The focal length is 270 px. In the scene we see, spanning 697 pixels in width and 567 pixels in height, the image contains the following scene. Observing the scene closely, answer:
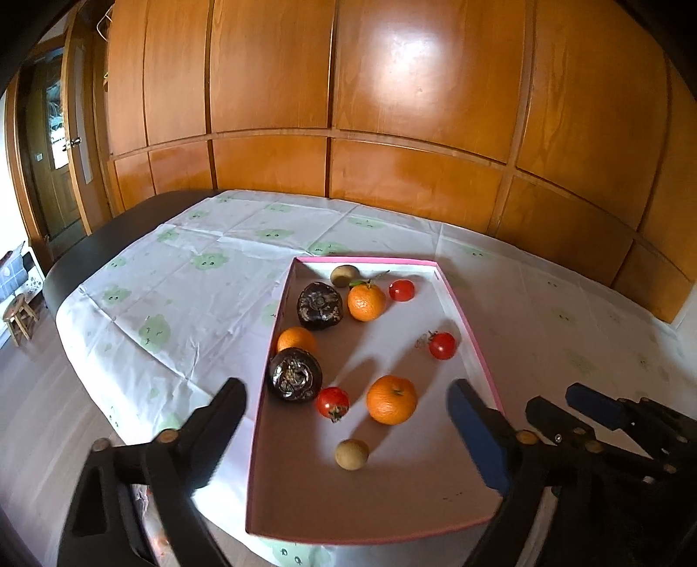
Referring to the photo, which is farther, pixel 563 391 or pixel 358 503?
pixel 563 391

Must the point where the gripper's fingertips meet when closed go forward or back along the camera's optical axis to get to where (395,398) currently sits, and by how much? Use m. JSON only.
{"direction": "forward", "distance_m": 0.055}

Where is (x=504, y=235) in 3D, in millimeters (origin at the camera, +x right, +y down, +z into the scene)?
(351, -152, 505)

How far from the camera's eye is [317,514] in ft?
0.475

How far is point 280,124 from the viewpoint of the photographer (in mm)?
523

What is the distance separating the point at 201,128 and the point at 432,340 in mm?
823

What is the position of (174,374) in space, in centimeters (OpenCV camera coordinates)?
(-17.3, 7.1, 22.2)

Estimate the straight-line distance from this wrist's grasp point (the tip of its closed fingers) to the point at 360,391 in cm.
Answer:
10.6

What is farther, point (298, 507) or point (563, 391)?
point (563, 391)

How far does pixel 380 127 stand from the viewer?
1.526 ft

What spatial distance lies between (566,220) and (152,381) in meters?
0.755

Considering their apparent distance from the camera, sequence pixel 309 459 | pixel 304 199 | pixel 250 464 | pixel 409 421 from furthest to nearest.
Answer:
pixel 304 199 → pixel 409 421 → pixel 309 459 → pixel 250 464

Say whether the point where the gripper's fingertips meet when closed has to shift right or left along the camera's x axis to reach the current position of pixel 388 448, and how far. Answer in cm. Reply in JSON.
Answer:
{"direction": "right", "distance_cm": 3.4}

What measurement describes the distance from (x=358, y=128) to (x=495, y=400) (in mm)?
548

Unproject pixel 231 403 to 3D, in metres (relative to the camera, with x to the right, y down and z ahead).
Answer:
(-0.046, 0.040, 0.095)

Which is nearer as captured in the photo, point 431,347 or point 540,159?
point 431,347

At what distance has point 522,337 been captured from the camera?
0.959ft

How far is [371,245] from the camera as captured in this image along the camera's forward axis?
425mm

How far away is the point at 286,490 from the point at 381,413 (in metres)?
0.093

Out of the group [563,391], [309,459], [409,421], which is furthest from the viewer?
[563,391]

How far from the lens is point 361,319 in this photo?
0.926 ft

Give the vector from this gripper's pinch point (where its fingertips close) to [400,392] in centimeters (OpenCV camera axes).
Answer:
(4.0, 3.1, 5.7)

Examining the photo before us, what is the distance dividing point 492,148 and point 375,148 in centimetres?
24.7

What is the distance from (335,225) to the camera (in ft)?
1.546

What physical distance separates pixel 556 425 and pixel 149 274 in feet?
1.706

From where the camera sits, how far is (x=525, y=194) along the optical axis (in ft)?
1.421

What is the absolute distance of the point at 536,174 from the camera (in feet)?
1.302
